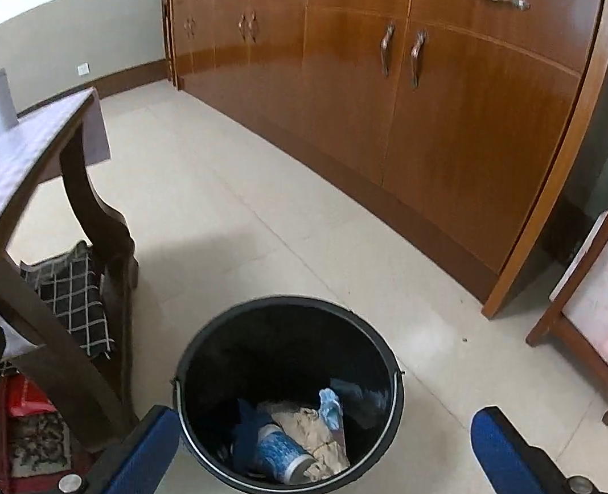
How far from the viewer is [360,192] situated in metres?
0.983

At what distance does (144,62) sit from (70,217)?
195.6 centimetres

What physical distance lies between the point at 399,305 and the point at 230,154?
2.849 feet

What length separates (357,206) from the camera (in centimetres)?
100.2

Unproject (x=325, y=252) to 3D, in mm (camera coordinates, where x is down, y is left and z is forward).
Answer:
(13, -53, 850)

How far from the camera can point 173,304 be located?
717 millimetres

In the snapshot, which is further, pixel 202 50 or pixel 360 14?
pixel 202 50

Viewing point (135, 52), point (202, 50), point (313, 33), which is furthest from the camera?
point (135, 52)

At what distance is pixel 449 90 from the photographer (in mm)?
605

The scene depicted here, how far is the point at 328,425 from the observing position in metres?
0.433

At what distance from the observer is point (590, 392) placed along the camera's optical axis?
538mm

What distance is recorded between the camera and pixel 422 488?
0.430 m

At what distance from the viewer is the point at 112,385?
462mm

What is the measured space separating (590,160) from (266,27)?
1.043 metres

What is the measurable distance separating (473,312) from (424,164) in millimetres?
350

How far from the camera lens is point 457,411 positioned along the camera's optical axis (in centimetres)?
53.5

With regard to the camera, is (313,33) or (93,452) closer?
(93,452)

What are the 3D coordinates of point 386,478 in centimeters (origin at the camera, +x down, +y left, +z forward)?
(35.8, -12.7, 44.8)

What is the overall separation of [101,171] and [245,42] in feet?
2.476

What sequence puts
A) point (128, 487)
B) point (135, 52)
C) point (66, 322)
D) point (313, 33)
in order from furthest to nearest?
point (135, 52) → point (313, 33) → point (66, 322) → point (128, 487)

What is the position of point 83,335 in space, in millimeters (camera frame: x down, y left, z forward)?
(136, 388, 510)

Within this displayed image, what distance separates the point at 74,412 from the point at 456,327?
71.4 centimetres

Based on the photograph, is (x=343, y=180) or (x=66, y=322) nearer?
(x=66, y=322)
